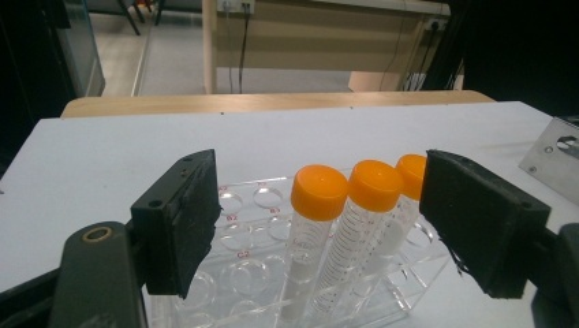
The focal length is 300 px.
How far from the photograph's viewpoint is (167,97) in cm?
45.1

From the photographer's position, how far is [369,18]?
1551 millimetres

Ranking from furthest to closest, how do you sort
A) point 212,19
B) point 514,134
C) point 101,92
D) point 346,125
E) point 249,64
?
1. point 101,92
2. point 249,64
3. point 212,19
4. point 514,134
5. point 346,125

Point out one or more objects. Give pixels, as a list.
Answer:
- clear rack (253,269)

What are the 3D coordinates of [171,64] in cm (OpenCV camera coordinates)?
(-95.6, -80.1, 239.8)

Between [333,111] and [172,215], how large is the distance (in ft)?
1.312

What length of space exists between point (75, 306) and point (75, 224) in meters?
0.221

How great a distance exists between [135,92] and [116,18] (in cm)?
205.2

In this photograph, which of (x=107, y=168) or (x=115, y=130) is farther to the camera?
(x=115, y=130)

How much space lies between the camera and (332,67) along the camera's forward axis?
5.453 ft

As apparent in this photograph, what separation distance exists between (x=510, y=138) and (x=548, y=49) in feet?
3.020

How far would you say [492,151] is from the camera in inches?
16.21

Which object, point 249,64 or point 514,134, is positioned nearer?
point 514,134

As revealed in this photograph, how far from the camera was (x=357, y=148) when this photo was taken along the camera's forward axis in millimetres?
369

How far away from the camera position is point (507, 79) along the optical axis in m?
1.220

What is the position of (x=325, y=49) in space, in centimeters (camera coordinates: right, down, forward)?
(19.7, -61.3, 159.5)

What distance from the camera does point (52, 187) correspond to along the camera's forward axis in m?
0.250

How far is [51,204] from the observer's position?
0.775 ft
